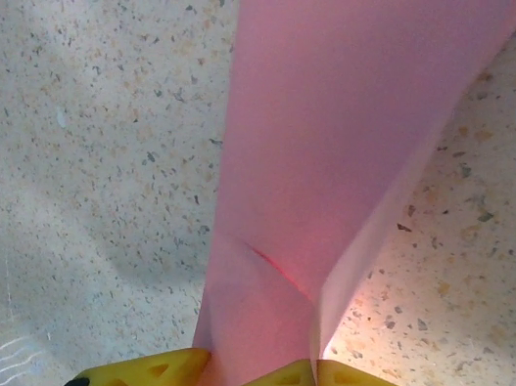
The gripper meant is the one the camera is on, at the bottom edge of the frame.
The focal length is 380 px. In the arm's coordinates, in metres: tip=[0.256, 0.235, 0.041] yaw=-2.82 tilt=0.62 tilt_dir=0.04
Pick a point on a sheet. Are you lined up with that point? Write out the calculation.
Sheet: pixel (331, 128)
Spot straight below the gripper: (375, 325)
Error right in the picture ≈ -0.014 m
Error up in the picture ≈ 0.058 m
Picture right, in the arm's axes = (cos(yaw), sin(yaw)) = (cos(-2.82), sin(-2.82)) = (-0.949, -0.316)
Picture up, in the arm's axes = (-sin(yaw), cos(yaw)) = (0.316, -0.949)
Move = error right × picture right + error up × picture up = -0.014 × (-0.949, -0.316) + 0.058 × (0.316, -0.949) = (0.032, -0.051) m
Goal = tip + move = (0.256, 0.235) + (0.032, -0.051) = (0.288, 0.184) m
Distance to move = √(0.032² + (-0.051)²) = 0.060 m
Lined up (within 0.02 m)? 0.060 ≥ 0.02, so no
